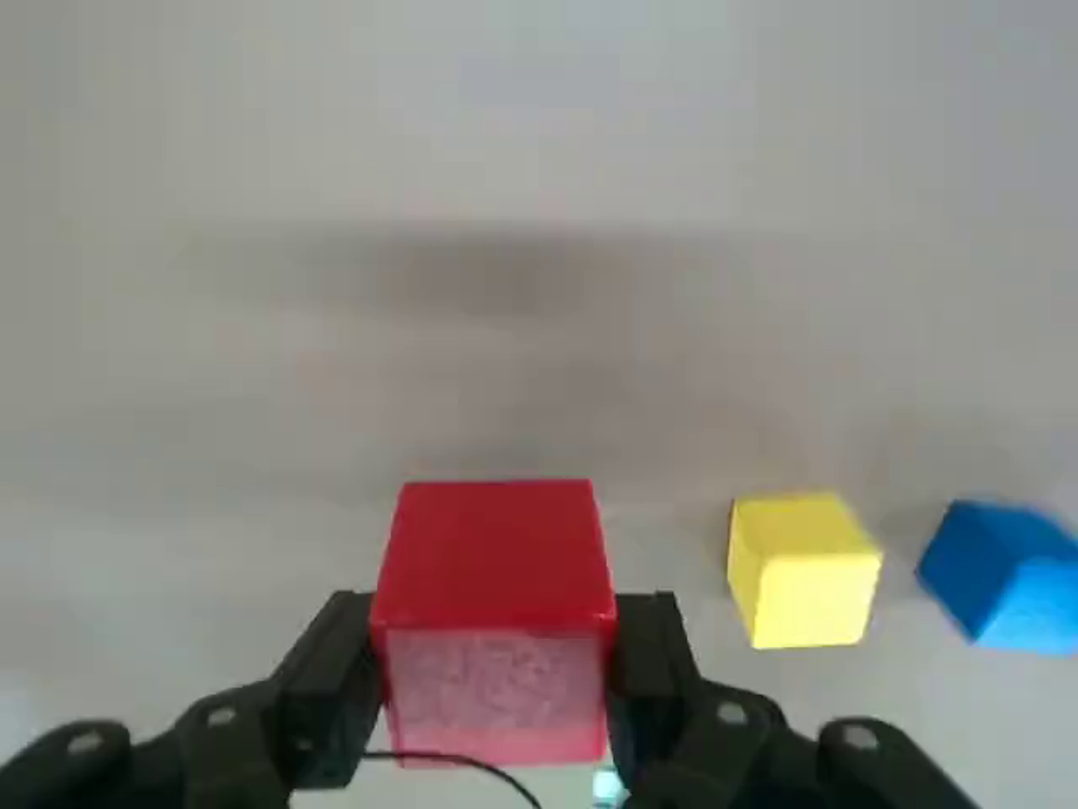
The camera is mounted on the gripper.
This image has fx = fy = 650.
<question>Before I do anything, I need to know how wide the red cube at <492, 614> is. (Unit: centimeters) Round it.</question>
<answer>4</answer>
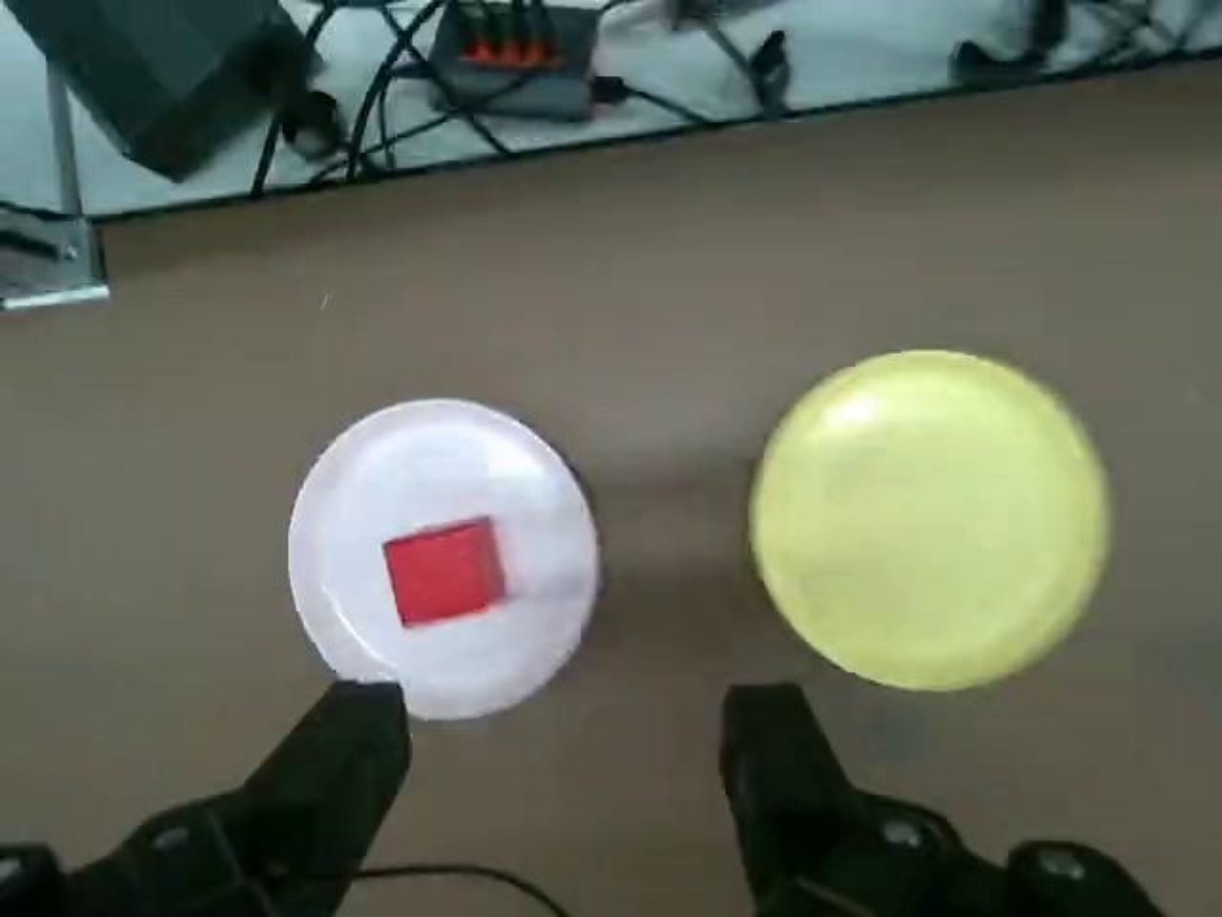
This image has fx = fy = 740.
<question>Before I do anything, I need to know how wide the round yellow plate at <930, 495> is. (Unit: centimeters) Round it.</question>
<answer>19</answer>
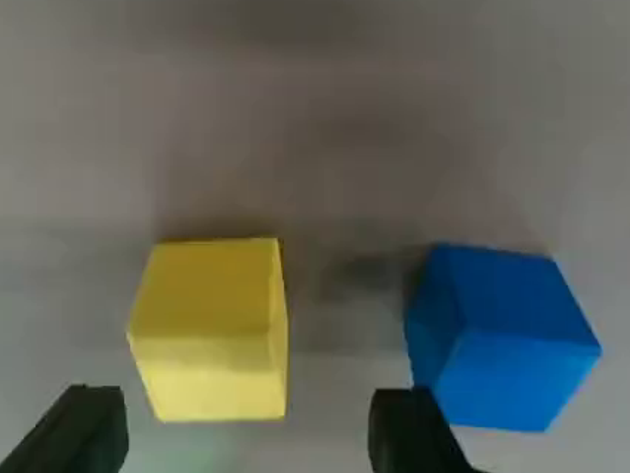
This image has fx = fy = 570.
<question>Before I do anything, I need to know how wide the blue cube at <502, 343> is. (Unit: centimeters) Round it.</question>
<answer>7</answer>
